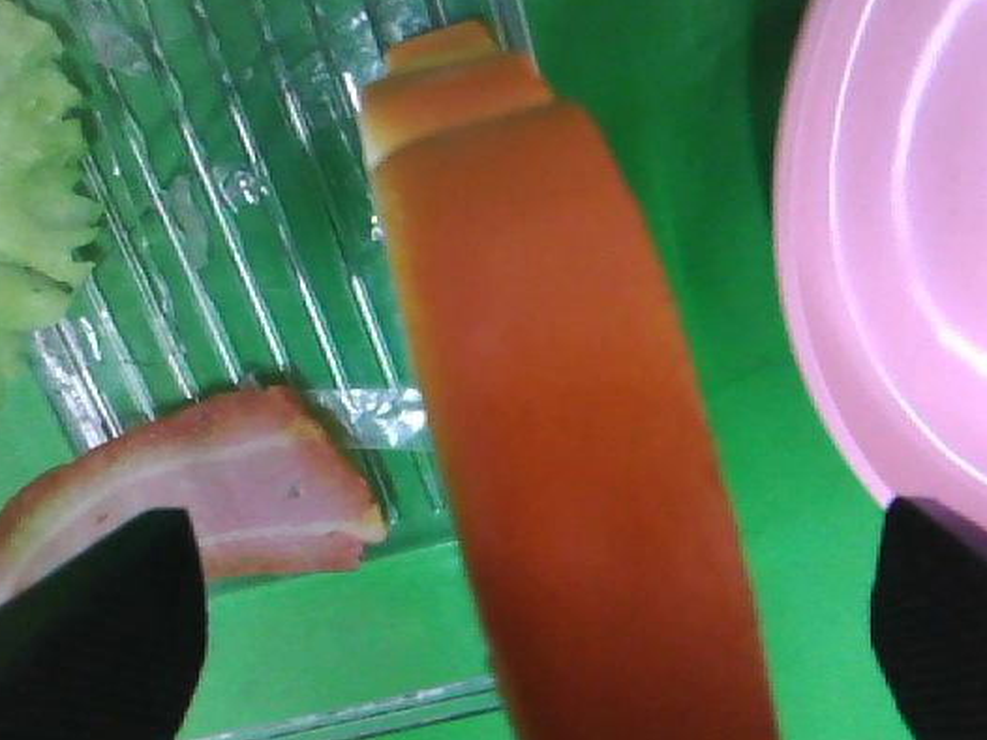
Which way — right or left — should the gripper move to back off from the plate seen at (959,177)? left
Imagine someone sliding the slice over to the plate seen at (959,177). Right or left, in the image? right
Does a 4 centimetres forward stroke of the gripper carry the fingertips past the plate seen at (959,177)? nope
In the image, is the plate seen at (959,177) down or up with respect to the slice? up
